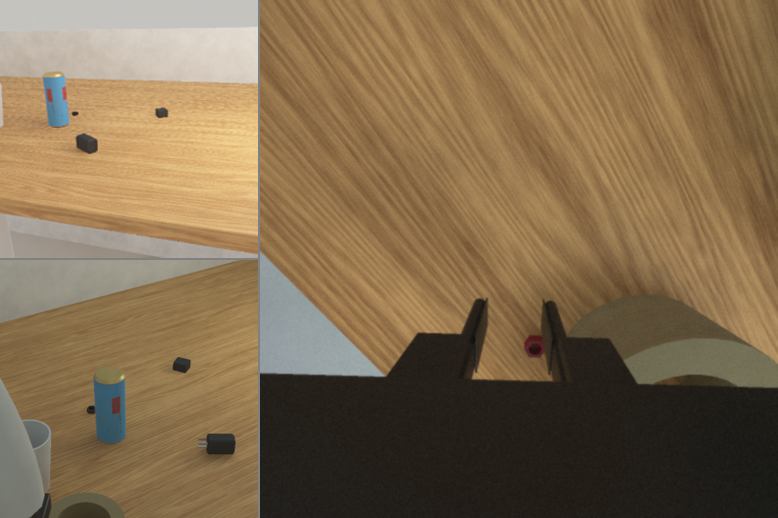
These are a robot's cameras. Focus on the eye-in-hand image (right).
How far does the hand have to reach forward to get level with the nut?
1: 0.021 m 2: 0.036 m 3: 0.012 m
2
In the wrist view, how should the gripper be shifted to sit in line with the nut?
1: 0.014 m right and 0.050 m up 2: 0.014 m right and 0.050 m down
2
